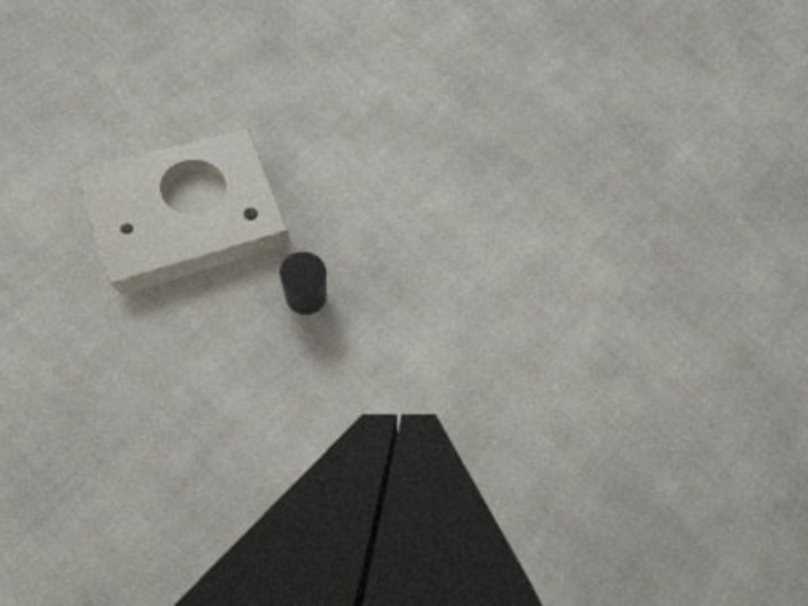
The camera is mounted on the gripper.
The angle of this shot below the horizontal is 72°.
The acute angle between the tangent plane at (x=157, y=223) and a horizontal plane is 0°.
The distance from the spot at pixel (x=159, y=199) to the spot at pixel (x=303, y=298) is 7 cm.
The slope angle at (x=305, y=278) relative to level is 0°.
